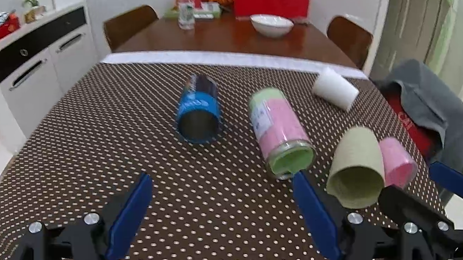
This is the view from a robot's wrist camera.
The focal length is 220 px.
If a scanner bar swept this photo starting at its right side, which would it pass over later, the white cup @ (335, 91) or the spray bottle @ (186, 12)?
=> the spray bottle
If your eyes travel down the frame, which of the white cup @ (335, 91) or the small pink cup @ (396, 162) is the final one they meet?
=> the small pink cup
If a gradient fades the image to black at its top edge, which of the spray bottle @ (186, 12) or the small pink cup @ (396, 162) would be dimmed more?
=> the spray bottle
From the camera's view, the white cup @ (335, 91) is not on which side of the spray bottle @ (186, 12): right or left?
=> left
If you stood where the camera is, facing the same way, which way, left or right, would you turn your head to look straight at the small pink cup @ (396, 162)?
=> right
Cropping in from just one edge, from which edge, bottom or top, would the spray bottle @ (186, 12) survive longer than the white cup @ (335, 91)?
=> bottom
